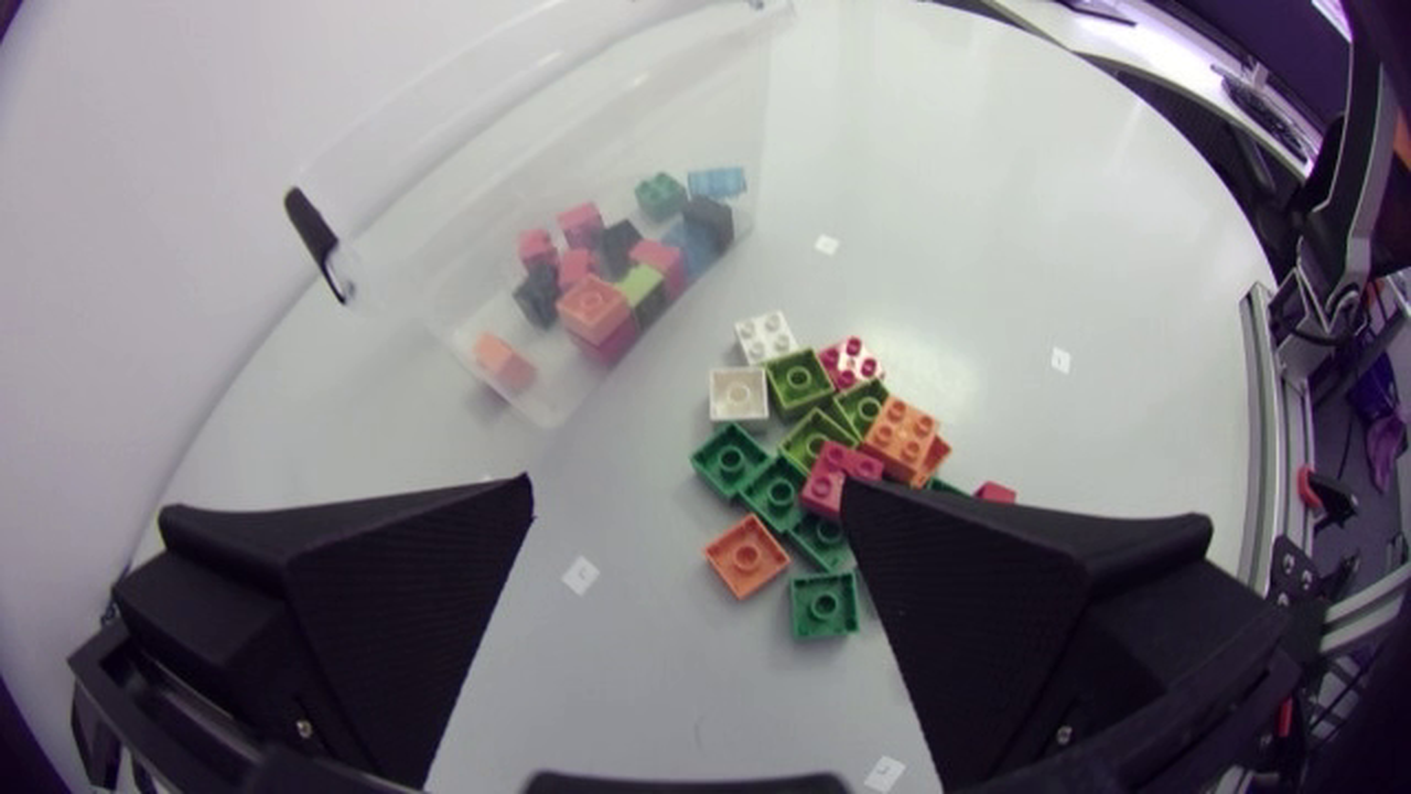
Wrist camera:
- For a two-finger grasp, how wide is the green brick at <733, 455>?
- 3.2 cm
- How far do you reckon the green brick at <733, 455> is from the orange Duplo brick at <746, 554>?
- 5.4 cm
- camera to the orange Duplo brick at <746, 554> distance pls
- 23.3 cm
